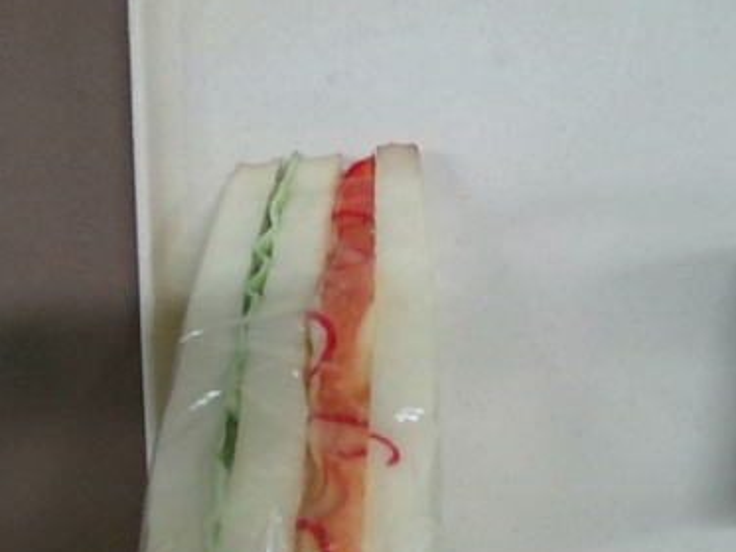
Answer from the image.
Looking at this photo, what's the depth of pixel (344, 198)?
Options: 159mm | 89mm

159mm

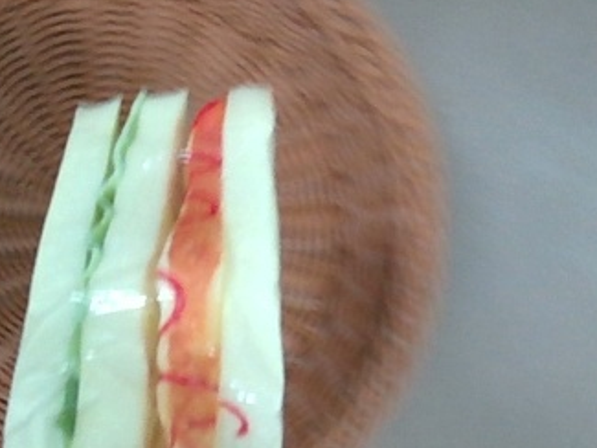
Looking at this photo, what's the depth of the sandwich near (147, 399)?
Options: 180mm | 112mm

112mm

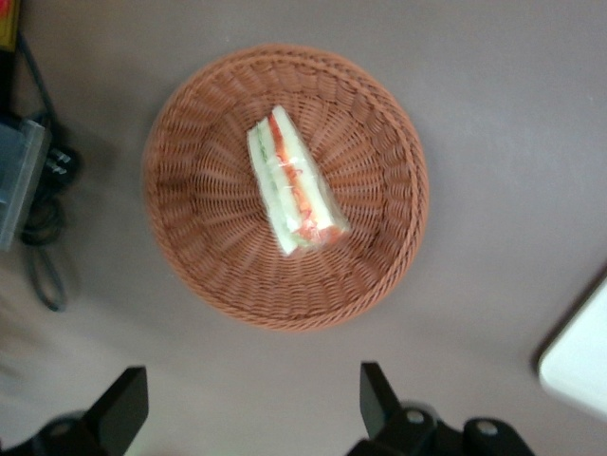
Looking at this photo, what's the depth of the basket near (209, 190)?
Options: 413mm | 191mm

413mm

